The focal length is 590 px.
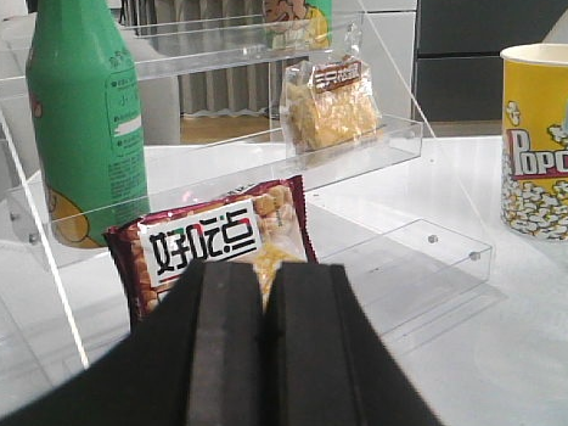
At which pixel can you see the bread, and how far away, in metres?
(331, 105), 0.495 metres

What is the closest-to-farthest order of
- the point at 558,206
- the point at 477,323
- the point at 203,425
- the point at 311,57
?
the point at 203,425
the point at 477,323
the point at 311,57
the point at 558,206

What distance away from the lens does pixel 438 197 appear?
28.28 inches

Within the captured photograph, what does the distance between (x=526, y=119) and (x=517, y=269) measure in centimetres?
13.9

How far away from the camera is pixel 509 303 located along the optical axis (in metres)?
0.503

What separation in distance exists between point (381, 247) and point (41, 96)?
0.364m

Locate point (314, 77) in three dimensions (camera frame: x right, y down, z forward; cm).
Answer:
(2.5, -11.2, 48.5)

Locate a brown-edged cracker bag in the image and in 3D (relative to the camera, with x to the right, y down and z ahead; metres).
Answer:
[219, 245], at (-0.041, 0.020, 0.377)

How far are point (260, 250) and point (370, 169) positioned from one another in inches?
6.36

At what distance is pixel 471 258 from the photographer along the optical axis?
1.753ft

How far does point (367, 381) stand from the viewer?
83mm

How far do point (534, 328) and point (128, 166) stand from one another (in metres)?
0.326

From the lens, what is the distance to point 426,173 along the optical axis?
2.606 feet

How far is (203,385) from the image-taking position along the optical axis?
8.0 centimetres

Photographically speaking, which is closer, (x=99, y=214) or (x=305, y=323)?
(x=305, y=323)

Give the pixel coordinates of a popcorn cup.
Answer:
(560,141)

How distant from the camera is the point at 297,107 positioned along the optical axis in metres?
0.495

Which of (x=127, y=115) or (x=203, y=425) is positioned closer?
(x=203, y=425)

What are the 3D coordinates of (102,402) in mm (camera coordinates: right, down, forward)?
(-22, 22, 73)

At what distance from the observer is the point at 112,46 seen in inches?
13.85
